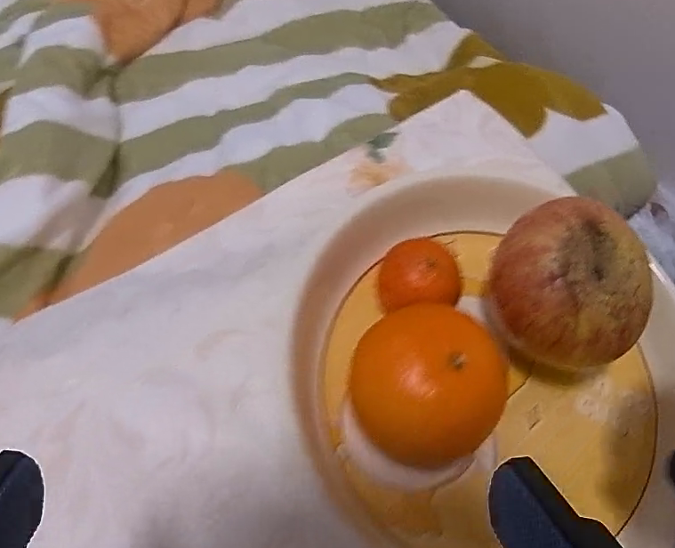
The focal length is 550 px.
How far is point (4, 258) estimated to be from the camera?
374mm

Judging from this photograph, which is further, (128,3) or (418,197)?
(128,3)

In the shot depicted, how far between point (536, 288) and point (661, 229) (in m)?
0.620

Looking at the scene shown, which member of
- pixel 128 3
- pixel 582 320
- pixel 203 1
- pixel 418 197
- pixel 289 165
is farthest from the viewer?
pixel 203 1

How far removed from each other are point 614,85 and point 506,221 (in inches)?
23.98

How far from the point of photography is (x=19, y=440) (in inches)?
7.38

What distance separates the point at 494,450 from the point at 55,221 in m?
0.379

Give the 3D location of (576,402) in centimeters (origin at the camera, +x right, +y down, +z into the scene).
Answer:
(10.9, 5.6, 22.6)

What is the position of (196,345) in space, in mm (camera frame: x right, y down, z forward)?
(-59, 30, 223)

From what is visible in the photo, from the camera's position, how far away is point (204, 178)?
1.530 ft

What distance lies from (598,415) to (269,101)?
1.527ft

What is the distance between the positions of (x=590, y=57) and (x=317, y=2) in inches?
16.17

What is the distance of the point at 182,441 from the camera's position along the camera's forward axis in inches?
7.88

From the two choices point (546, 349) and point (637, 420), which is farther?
point (637, 420)

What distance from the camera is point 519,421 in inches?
8.59

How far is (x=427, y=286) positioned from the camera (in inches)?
8.46

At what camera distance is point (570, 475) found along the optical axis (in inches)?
8.19

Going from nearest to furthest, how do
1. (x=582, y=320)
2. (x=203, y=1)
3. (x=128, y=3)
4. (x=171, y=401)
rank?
(x=582, y=320), (x=171, y=401), (x=128, y=3), (x=203, y=1)

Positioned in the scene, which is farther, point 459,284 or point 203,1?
point 203,1

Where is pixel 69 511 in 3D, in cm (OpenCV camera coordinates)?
(-10.0, 9.1, 17.7)

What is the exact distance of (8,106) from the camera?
1.548 feet

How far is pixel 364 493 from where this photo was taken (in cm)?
19.3

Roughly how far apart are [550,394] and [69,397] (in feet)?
0.678
